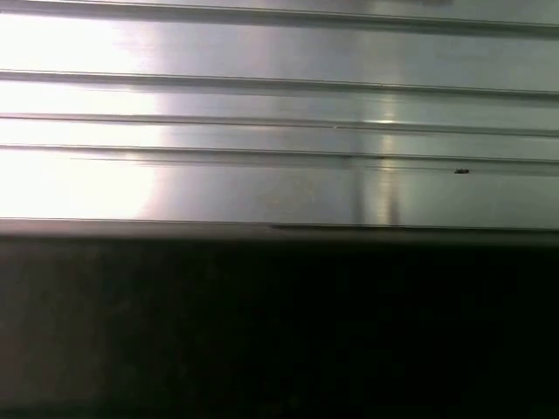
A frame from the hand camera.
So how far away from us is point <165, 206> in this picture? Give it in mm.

196 mm.

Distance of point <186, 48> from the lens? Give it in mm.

Roughly 190 mm.

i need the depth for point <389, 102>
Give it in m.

0.199 m or so.

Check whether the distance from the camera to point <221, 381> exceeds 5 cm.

yes

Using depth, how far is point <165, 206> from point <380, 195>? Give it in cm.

Best guess: 12.3 cm.

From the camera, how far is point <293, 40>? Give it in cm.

Point <293, 40> sits about 19.3 cm away.

